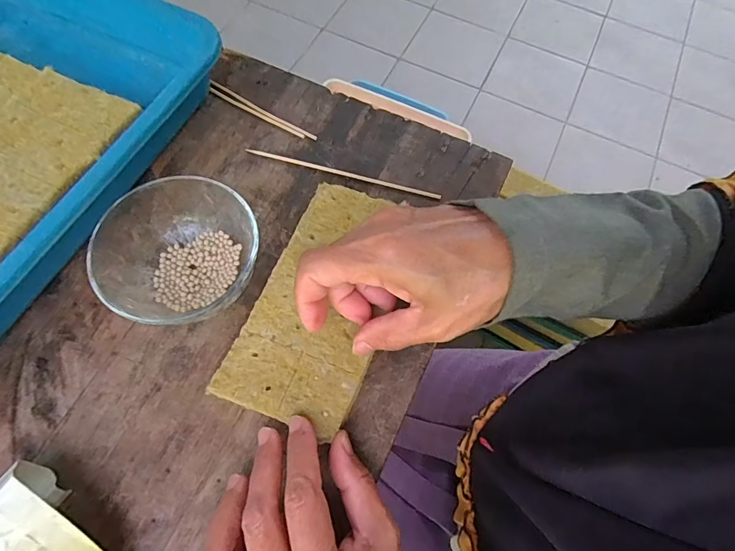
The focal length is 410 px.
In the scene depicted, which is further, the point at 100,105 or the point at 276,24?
the point at 276,24

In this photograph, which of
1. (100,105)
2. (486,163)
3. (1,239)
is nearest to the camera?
(1,239)

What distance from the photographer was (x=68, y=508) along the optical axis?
216 mm

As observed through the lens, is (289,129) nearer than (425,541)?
Yes

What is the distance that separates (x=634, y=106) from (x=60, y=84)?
1553 millimetres

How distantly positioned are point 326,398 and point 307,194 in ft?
0.483

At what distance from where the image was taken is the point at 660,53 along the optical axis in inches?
55.95

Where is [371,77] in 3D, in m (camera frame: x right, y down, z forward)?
(0.014, -0.705, 1.468)

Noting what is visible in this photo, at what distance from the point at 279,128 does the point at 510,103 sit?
1.203 m

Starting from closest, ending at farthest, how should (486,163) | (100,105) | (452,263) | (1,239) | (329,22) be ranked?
(452,263)
(1,239)
(100,105)
(486,163)
(329,22)

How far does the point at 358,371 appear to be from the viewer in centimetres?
23.2

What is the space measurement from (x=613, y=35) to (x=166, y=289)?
5.812 ft

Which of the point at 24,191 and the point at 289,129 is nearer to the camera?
the point at 24,191

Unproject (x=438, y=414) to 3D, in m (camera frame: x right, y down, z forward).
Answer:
(0.082, 0.160, 0.476)

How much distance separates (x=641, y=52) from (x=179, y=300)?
176.5cm

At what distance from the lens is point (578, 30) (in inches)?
56.92

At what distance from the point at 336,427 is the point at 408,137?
0.219 meters

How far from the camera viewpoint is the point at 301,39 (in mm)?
1485

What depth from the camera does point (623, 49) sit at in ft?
4.685

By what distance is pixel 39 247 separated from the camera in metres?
0.225

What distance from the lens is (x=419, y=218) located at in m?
0.200

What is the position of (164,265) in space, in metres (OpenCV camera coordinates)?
(-0.129, -0.006, 0.263)

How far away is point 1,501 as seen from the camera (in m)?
0.191
